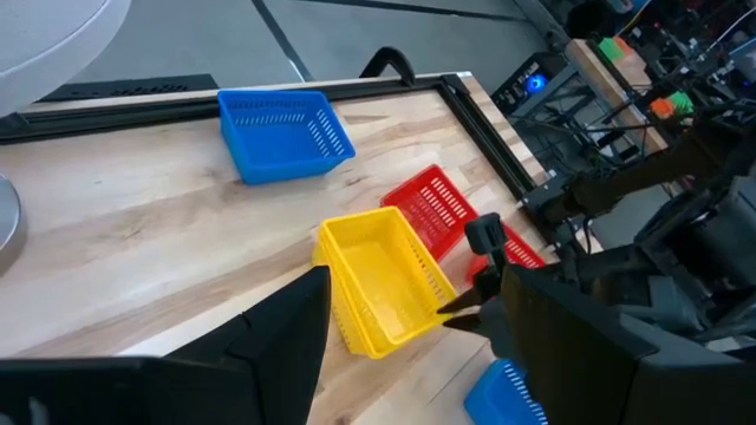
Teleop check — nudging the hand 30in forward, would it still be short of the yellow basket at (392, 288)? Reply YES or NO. NO
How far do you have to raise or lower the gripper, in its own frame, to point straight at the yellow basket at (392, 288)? 8.0in down
